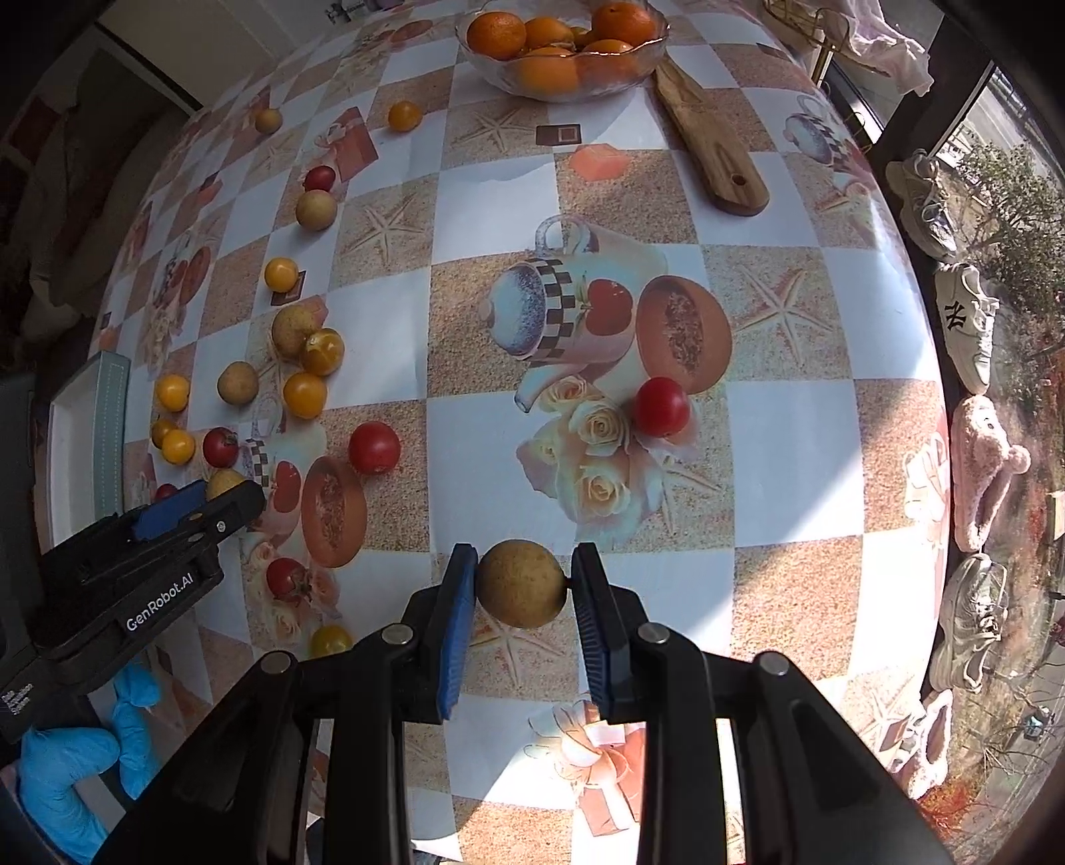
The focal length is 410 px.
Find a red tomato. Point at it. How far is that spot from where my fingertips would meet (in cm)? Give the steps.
Where the fingertips would meet: pixel (526, 567), depth: about 12.9 cm
Red tomato: pixel (663, 410), depth: about 13.9 cm
Ahead = object depth - fingertip depth = 13.9 - 12.9 = 1.0 cm
Right of the fingertips: about 4.9 cm
Down from the fingertips: about -5.2 cm
Straight-line distance = sqrt(ahead^2 + right^2 + down^2) = sqrt(1.0^2 + 4.9^2 + (-5.2)^2) = 7.2 cm
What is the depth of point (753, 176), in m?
0.144
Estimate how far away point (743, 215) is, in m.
0.151
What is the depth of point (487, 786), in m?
0.153
